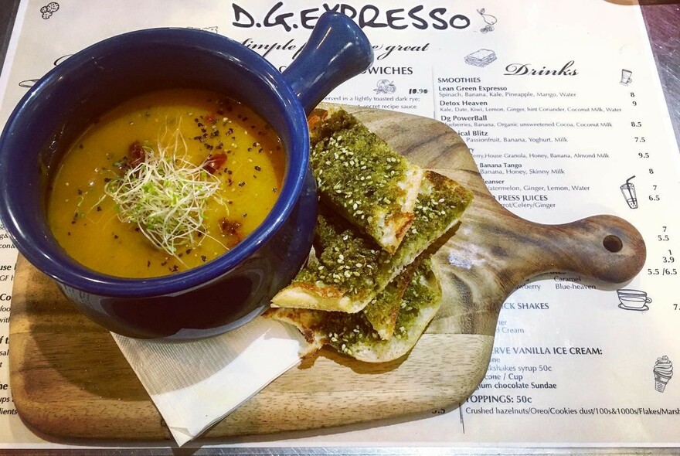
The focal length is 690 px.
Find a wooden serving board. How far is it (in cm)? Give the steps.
Position in the image: (324, 385)
Opposite edges: (18, 403), (640, 236)
Size in the image = √((640 − 18)² + (403 − 236)²) = 644 px
Real size ≈ 31.0 cm
Depth = focal length × real size / size in the image = 690 × 31.0 / 644 = 33.2 cm
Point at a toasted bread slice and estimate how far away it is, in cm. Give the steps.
Position in the image: (363, 257)
Opposite edges: (275, 305), (468, 191)
Size in the image = √((468 − 275)² + (305 − 191)²) = 224 px
Real size ≈ 10.9 cm
Depth = focal length × real size / size in the image = 690 × 10.9 / 224 = 33.6 cm
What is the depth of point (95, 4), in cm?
48.4
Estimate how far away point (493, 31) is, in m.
0.473
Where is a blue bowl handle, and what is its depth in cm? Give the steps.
Position in the image: (328, 59)
Opposite edges: (297, 98), (356, 25)
Size in the image = √((356 − 297)² + (98 − 25)²) = 94 px
Real size ≈ 4.2 cm
Depth = focal length × real size / size in the image = 690 × 4.2 / 94 = 30.8 cm
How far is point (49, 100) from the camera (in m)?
0.289
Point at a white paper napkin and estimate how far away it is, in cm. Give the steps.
Position in the image: (211, 371)
Opposite edges: (146, 389), (305, 345)
Size in the image = √((305 − 146)² + (389 − 345)²) = 165 px
Real size ≈ 7.6 cm
Depth = focal length × real size / size in the image = 690 × 7.6 / 165 = 31.8 cm
